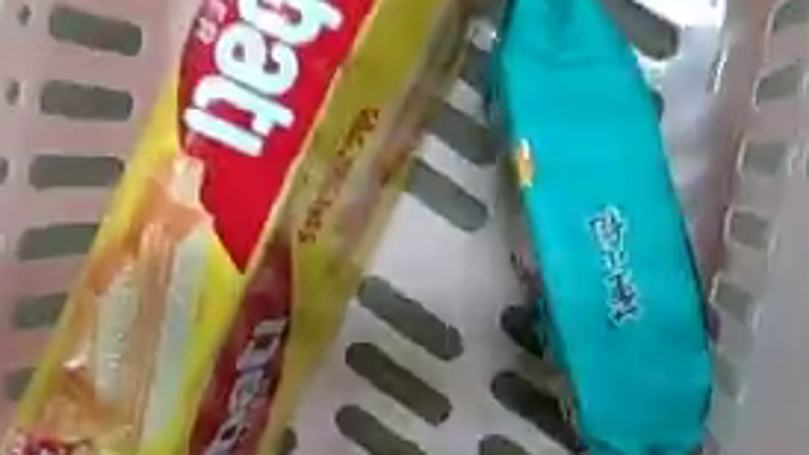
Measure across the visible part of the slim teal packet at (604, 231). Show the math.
True size ≈ 3.6 cm
Edges: (532, 249), (681, 213)
Apparent size = √((681 − 532)² + (249 − 213)²) = 153 px
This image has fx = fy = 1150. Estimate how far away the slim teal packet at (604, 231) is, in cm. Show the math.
Depth = focal length × true size / apparent size = 1150 × 3.6 / 153 = 27.1 cm
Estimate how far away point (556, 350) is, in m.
0.285
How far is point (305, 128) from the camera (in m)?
0.221
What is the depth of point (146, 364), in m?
0.225
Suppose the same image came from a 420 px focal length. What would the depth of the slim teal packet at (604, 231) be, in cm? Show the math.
Depth = focal length × true size / apparent size = 420 × 3.6 / 153 = 9.9 cm
